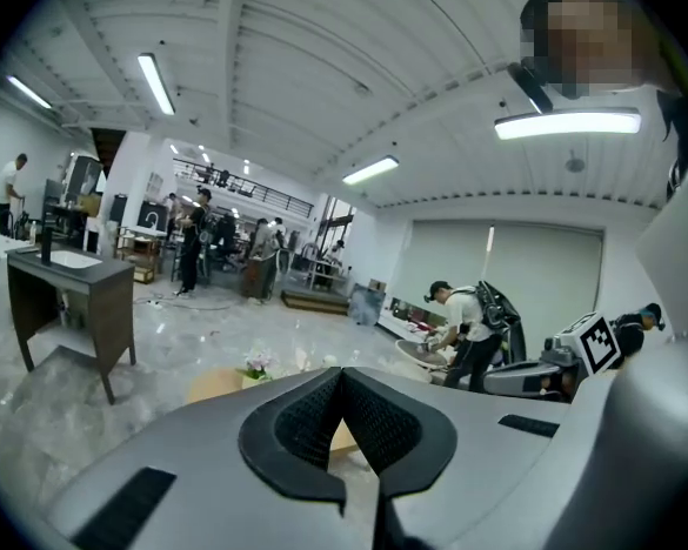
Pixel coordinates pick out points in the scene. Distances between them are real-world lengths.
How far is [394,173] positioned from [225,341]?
336.4 centimetres

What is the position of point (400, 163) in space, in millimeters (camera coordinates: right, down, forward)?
(864, -1690, 2416)

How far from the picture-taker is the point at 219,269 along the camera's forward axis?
315.7 centimetres

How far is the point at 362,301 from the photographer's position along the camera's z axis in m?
3.571

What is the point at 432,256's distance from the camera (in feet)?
10.697

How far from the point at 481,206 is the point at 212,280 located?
16.274ft

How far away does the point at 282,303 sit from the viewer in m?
3.379

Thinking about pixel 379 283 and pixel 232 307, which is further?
pixel 379 283

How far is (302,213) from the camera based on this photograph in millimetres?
5809

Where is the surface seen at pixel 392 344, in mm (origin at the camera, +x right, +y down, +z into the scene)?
(842, 1211, 2919)

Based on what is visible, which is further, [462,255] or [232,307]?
[462,255]

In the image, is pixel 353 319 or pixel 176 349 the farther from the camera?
pixel 353 319

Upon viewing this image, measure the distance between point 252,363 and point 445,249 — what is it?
3.416 m

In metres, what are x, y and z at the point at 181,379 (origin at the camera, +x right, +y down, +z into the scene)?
(-1.151, 0.740, 0.875)

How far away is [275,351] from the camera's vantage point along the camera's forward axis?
1715mm

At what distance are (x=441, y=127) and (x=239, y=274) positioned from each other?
13.285 ft

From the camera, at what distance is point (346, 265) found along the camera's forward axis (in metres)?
5.056

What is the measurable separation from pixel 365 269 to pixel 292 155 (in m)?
2.988

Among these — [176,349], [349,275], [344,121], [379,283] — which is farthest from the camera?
[349,275]

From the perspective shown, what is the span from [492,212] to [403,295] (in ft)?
7.209

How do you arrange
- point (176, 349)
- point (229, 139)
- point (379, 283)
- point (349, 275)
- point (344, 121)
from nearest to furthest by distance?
1. point (176, 349)
2. point (344, 121)
3. point (229, 139)
4. point (379, 283)
5. point (349, 275)

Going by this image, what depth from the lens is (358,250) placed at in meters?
4.820

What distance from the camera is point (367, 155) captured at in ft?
8.004
